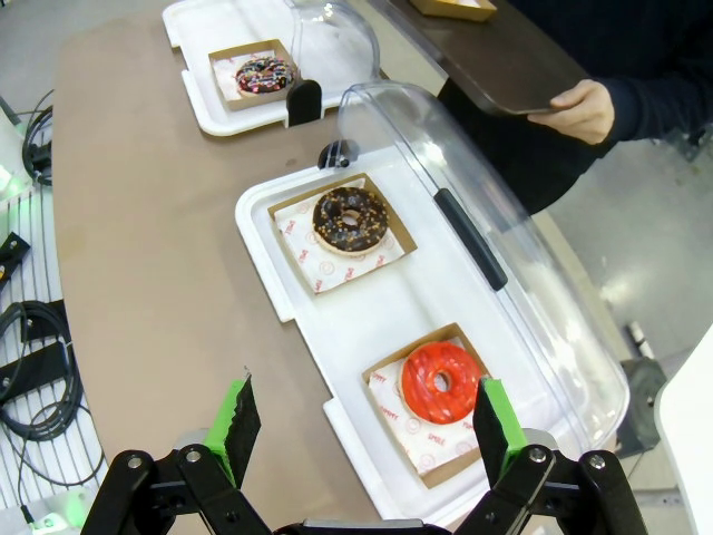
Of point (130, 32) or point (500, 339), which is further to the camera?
point (130, 32)

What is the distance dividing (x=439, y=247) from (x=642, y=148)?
8.761 feet

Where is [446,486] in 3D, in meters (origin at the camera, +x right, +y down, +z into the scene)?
(0.096, 0.226, 0.389)

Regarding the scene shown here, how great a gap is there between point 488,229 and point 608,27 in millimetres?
380

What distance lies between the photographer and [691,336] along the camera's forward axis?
1653 millimetres

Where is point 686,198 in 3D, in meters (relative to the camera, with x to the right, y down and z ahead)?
(2.320, -0.551, 2.112)

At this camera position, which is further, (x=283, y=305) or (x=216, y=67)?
(x=216, y=67)

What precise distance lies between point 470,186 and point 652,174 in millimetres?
2634

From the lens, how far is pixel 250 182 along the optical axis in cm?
52.7

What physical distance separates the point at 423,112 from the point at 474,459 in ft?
1.245

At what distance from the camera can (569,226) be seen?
1772mm

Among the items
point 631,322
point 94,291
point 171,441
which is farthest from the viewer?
point 631,322

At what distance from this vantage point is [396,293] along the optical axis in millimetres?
489

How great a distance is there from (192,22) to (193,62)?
0.557ft

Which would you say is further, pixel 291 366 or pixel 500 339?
pixel 500 339

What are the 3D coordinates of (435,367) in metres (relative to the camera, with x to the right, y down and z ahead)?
(0.085, 0.098, 0.428)

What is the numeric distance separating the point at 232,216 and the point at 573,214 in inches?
71.70

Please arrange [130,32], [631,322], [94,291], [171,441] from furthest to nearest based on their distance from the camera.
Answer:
[631,322] → [130,32] → [94,291] → [171,441]

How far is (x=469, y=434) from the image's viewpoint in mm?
424

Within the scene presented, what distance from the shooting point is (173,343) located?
0.424 m

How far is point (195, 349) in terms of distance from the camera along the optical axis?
42.7 cm

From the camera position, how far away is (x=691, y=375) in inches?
21.42

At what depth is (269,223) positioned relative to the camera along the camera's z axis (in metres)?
0.492
